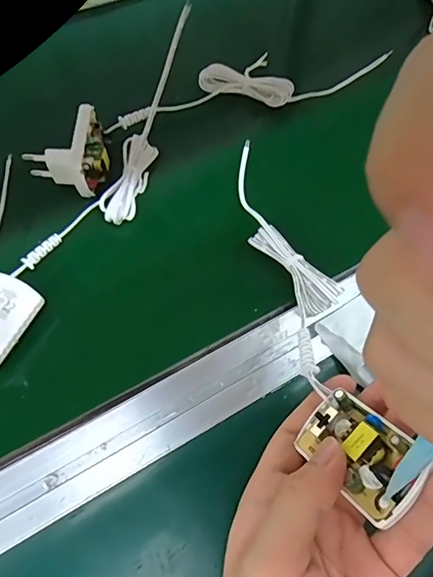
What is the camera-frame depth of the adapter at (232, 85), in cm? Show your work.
Edges: (76, 186), (391, 51)
Physical span across the view ≈ 27.7 cm
Span in pixels = √((391 − 76)² + (186 − 51)²) = 343 px
Focal length ≈ 460 px
Depth = focal length × physical span ÷ span in pixels = 460 × 27.7 ÷ 343 = 37.1 cm
